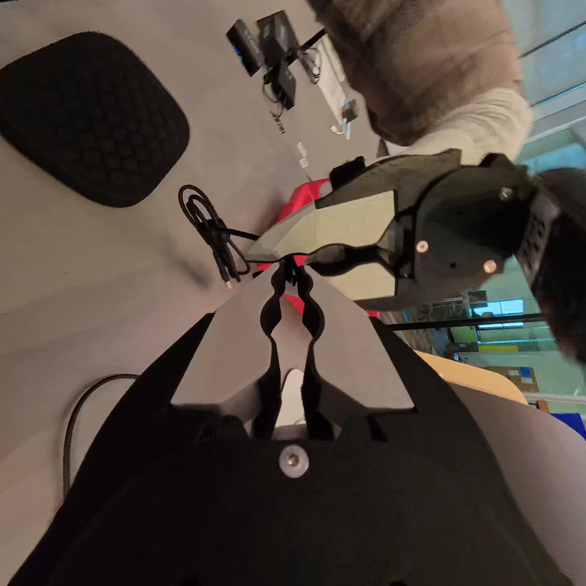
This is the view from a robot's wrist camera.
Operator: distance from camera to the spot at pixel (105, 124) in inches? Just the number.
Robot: 9.7
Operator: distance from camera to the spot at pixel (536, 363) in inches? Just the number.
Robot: 183.9
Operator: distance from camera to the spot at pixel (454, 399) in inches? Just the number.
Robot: 2.6
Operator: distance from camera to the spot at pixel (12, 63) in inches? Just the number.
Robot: 7.9
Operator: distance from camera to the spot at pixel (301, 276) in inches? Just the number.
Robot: 4.9
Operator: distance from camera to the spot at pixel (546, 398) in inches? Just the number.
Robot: 116.2
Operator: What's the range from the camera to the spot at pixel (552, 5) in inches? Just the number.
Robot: 118.1
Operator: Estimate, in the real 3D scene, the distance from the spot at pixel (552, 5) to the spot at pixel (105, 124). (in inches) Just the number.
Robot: 215.8
